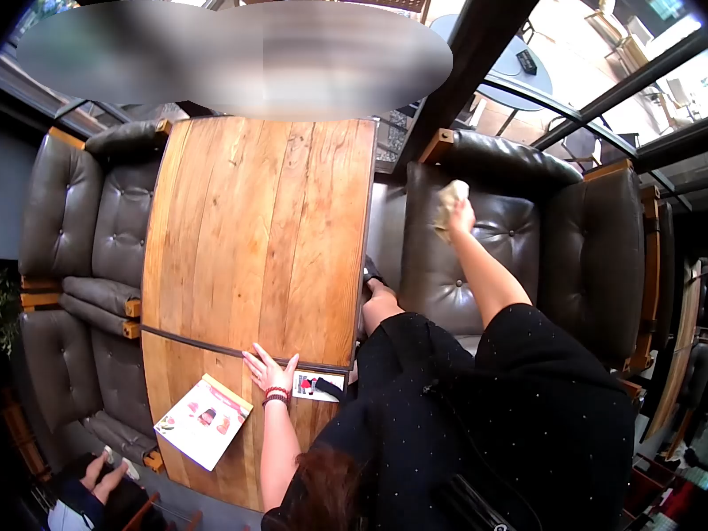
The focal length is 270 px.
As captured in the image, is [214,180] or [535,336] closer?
[535,336]

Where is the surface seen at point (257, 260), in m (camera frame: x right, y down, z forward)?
(-0.222, -0.010, 0.602)

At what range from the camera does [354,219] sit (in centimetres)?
61.1

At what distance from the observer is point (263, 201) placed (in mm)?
606

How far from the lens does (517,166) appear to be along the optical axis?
739 millimetres

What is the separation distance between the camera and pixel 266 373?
0.553m

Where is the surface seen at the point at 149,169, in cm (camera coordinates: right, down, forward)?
(-90.9, -42.3, 90.2)

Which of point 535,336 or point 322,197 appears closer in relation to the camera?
point 535,336

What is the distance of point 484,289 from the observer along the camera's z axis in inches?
15.99

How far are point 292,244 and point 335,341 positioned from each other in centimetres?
24.2

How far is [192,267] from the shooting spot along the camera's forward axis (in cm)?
59.9

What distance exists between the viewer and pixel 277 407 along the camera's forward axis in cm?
46.0

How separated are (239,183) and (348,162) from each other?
0.888 feet

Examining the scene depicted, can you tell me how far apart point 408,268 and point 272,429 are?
638 mm

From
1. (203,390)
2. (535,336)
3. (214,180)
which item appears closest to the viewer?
(535,336)

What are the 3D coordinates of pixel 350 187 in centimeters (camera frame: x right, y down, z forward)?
(-0.8, -18.0, 61.3)

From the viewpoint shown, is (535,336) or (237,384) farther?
(237,384)

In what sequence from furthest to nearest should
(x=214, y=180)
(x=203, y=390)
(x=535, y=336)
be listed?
(x=214, y=180), (x=203, y=390), (x=535, y=336)

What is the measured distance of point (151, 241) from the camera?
59.5 centimetres

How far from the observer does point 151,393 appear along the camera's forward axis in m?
0.592

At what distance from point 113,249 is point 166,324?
1.869 feet

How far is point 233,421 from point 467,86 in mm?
962

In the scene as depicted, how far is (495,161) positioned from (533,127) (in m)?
1.348
